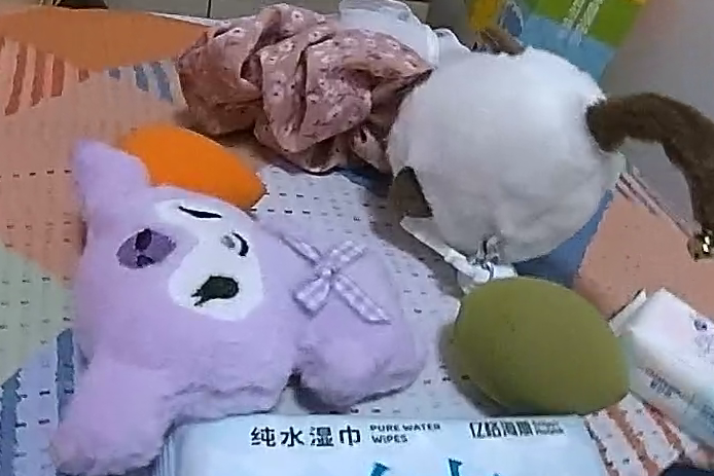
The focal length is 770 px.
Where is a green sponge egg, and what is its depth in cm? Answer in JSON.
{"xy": [538, 343], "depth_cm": 20.6}
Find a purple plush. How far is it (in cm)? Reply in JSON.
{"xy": [200, 308], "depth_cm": 18.2}
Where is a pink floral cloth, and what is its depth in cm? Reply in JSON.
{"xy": [302, 73], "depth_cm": 26.5}
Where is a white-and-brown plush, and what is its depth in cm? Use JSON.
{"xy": [507, 163], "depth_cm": 22.7}
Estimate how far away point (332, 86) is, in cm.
26.0
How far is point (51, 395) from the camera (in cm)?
19.8
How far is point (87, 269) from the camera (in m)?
0.189
